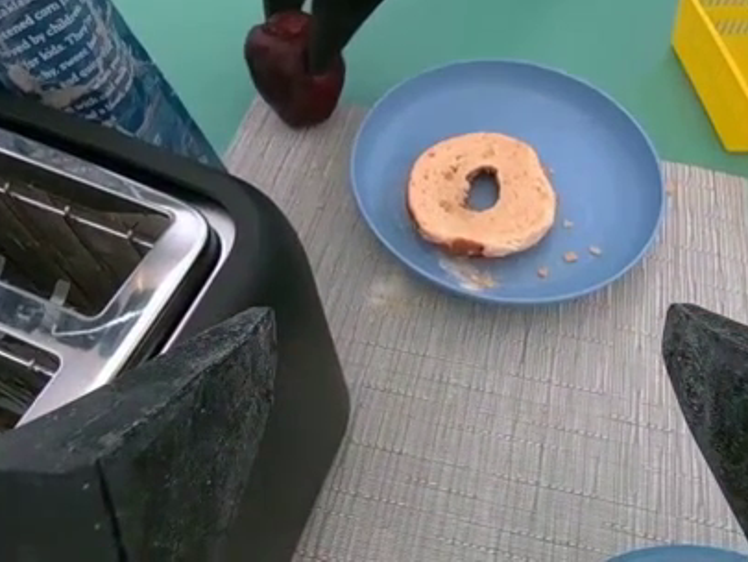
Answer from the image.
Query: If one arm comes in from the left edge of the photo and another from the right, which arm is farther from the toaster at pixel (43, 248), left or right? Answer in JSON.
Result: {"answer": "right"}
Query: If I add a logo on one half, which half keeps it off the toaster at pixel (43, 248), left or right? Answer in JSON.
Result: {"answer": "right"}
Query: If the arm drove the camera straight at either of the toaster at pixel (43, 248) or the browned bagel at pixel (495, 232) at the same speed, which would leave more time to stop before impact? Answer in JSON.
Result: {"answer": "the browned bagel"}
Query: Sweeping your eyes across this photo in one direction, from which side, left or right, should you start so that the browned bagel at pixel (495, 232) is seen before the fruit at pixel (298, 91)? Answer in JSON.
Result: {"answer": "right"}
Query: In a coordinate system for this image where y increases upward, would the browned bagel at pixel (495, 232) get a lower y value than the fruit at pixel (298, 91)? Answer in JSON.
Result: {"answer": "yes"}
